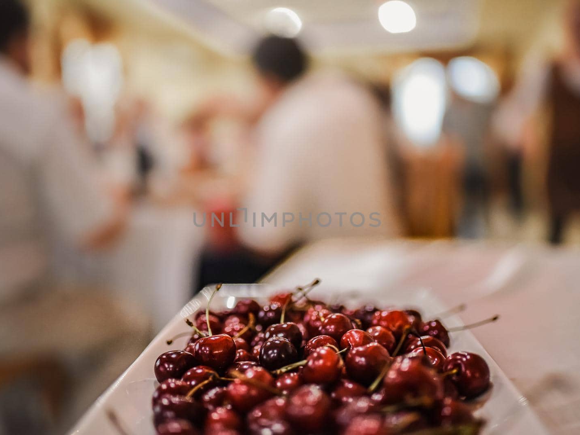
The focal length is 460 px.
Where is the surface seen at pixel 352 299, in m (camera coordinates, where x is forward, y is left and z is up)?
(0.63, -0.09, -0.11)

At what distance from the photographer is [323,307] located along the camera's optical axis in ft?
1.52

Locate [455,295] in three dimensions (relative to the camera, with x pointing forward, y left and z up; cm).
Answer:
(82, -29, -14)

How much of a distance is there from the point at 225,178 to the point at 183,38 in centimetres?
368

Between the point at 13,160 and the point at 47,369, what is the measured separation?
1.80 ft

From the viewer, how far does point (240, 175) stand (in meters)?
2.08

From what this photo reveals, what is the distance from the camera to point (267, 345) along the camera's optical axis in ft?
1.14

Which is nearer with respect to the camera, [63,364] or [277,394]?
[277,394]

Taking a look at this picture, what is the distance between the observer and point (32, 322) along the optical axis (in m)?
1.15

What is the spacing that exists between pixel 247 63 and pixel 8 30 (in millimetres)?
5622

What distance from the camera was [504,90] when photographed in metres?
6.35

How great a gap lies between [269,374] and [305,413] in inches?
2.7

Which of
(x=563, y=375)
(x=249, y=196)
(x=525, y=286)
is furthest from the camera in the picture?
(x=249, y=196)

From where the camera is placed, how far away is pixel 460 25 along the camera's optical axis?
5.46 m

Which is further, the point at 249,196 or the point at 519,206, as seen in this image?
the point at 519,206

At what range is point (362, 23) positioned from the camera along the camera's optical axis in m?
5.49

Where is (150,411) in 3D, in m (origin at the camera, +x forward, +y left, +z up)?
(0.32, 0.10, -0.14)

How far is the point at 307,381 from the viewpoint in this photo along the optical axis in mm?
321

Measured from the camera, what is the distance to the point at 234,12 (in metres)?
4.65

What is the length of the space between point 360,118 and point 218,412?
3.85 feet

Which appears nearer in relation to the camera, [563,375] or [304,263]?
[563,375]

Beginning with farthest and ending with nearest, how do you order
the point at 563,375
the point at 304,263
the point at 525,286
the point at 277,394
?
1. the point at 304,263
2. the point at 525,286
3. the point at 563,375
4. the point at 277,394

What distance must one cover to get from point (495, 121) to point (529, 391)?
16.6 feet
